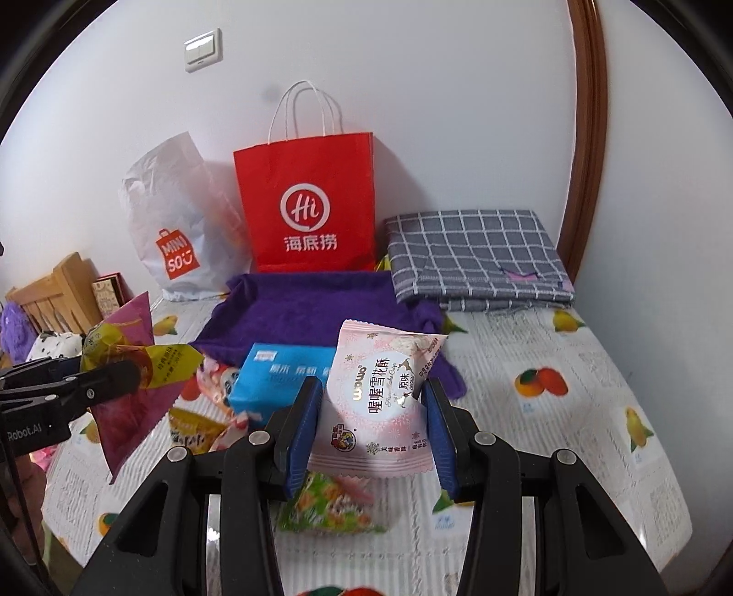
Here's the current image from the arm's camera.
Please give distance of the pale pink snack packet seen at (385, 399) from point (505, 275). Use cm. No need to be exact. Roughly 42 centimeters
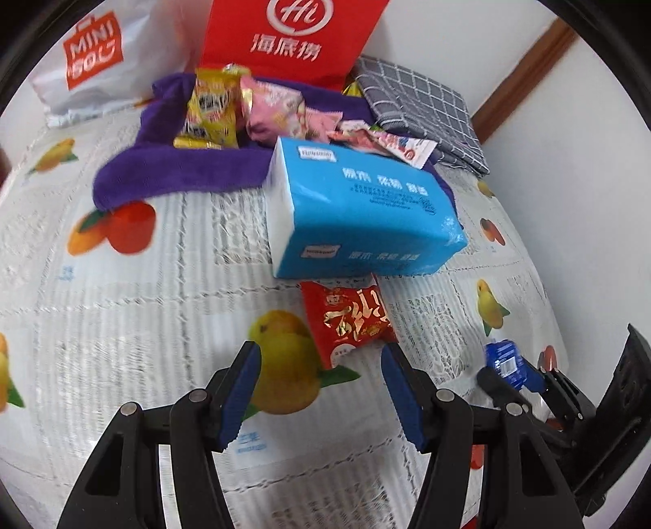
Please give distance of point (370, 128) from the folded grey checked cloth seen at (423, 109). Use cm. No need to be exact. Roughly 22 centimeters
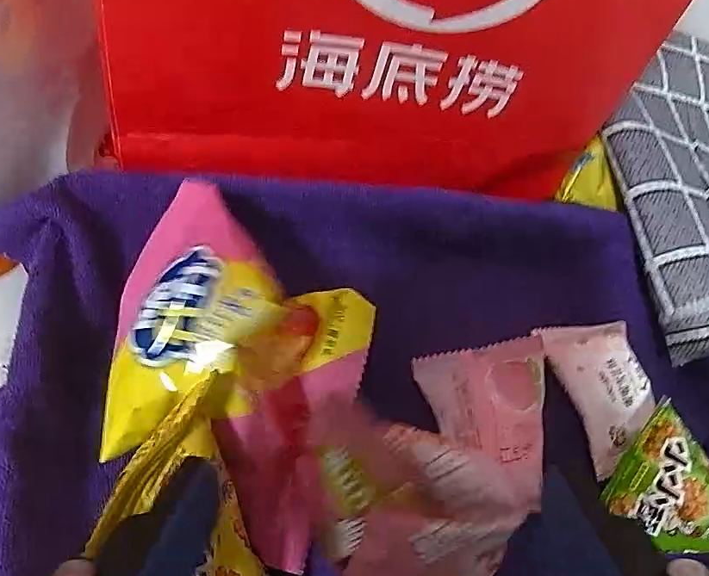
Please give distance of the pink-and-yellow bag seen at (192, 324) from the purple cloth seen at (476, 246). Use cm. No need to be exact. Roughly 15 centimeters
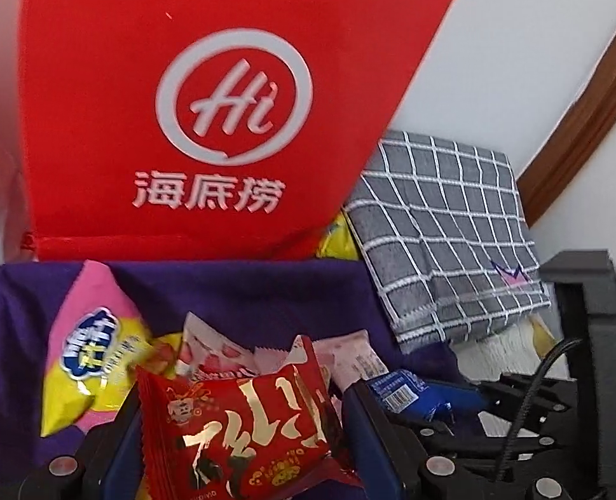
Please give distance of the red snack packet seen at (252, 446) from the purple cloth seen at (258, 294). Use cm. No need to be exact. Roughly 20 centimeters
